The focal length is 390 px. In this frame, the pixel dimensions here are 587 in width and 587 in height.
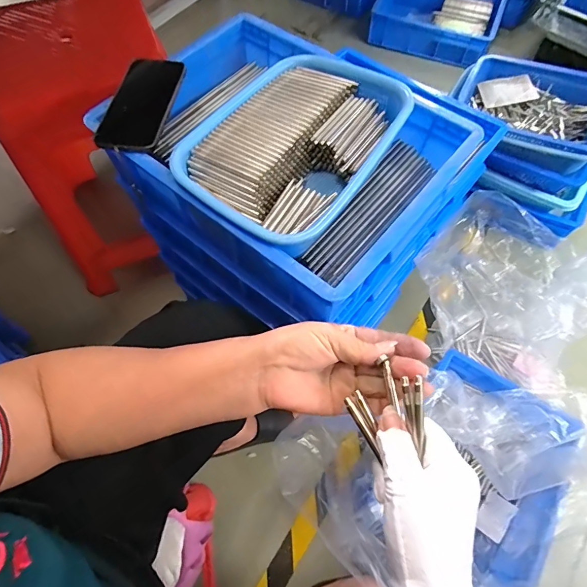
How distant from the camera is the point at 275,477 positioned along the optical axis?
751 millimetres

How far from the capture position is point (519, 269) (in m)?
0.92

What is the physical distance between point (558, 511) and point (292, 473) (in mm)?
432

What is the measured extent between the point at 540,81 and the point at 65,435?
3.637 ft

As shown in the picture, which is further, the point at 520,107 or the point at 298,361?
the point at 520,107

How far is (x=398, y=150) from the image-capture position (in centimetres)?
53.4

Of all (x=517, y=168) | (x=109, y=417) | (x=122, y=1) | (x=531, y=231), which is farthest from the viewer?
(x=531, y=231)

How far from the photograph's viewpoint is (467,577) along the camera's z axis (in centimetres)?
25.3

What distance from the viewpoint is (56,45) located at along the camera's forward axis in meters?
0.62

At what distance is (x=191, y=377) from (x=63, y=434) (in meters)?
0.12

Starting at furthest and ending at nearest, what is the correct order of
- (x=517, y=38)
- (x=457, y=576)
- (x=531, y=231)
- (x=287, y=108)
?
1. (x=517, y=38)
2. (x=531, y=231)
3. (x=287, y=108)
4. (x=457, y=576)

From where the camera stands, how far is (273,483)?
0.75 meters

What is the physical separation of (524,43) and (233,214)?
158.2 centimetres

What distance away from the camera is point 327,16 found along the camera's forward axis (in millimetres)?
1423

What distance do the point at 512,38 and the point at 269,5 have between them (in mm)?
898

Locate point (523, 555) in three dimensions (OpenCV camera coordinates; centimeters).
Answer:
(35.2, 40.3, 61.3)

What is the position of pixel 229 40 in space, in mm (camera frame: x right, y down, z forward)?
(-96, -378, 573)

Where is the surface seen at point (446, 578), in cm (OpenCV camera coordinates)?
(9.4, 17.5, 24.4)

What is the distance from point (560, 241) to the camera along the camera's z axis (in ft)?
3.14

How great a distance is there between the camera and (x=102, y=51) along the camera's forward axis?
626 millimetres

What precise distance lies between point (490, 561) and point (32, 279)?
104.6 cm

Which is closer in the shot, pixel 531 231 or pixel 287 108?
pixel 287 108

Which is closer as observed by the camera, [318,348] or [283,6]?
[318,348]
